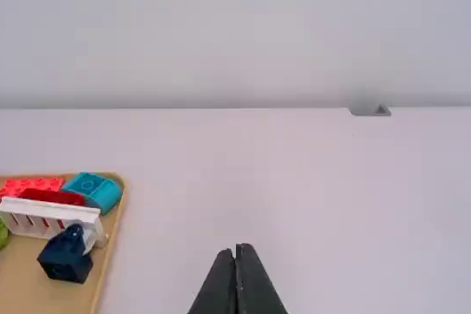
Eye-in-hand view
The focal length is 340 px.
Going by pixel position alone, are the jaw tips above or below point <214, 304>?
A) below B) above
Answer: B)
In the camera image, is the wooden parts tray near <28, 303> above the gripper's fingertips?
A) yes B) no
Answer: B)
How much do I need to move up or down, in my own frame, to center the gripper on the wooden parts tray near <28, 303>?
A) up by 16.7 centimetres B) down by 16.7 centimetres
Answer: B)
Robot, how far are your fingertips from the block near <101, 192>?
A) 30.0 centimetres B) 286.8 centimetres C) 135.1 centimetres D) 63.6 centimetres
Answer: A)
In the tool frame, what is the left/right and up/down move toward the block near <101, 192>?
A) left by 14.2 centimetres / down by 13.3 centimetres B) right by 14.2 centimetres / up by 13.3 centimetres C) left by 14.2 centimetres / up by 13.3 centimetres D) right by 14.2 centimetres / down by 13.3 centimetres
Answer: A)
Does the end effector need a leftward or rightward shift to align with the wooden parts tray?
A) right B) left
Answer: B)
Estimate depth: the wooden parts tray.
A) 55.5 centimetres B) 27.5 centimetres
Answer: B)
